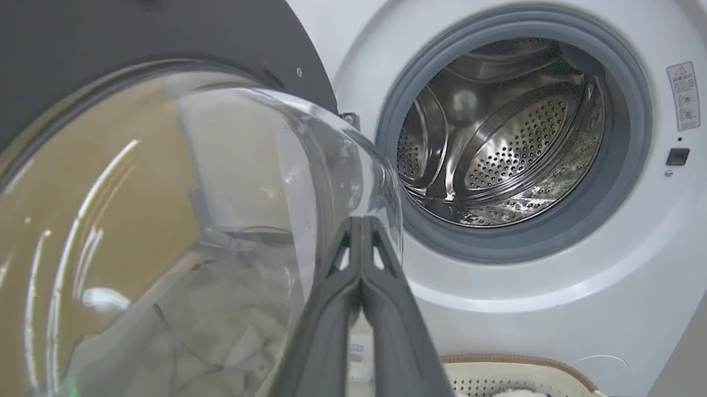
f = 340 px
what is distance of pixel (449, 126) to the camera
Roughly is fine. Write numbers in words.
seven hundred eighty millimetres

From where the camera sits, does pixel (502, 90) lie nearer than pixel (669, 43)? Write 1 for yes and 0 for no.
0

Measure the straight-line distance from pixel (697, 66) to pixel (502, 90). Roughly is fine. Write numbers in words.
three hundred ninety-four millimetres

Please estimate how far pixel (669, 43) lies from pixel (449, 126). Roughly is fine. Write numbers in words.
four hundred sixty millimetres

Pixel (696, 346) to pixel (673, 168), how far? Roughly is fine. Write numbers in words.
five hundred sixty-six millimetres

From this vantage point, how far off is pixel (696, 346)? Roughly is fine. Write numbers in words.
six hundred fifty-four millimetres

